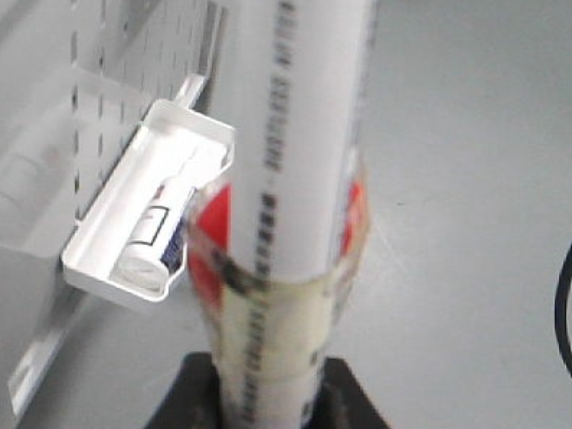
i need the depth for pixel (239, 415)
[A] 9.7 cm [B] 4.5 cm
[A]
i need the depth for pixel (559, 411)
[A] 164.0 cm [B] 114.8 cm
[B]
i need the depth for pixel (317, 140)
[A] 5.1 cm [B] 7.4 cm
[B]
